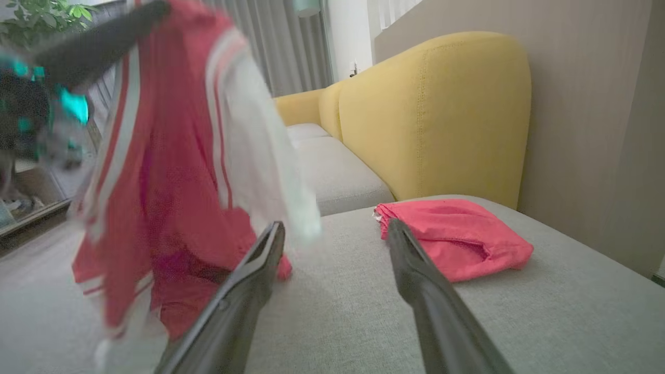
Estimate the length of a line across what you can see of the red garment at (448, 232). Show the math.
Real size ≈ 15.1 cm
Edges: (399, 202), (506, 269)
Size in pixels = √((506 - 399)² + (269 - 202)²) = 126 px
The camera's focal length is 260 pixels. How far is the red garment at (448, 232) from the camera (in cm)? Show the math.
Depth = focal length × real size / size in pixels = 260 × 15.1 / 126 = 31.2 cm
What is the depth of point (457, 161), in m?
0.600
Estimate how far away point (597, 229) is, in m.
0.504
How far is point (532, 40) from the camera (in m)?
0.559
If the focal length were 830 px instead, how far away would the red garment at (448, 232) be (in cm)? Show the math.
Depth = focal length × real size / size in pixels = 830 × 15.1 / 126 = 99.5 cm
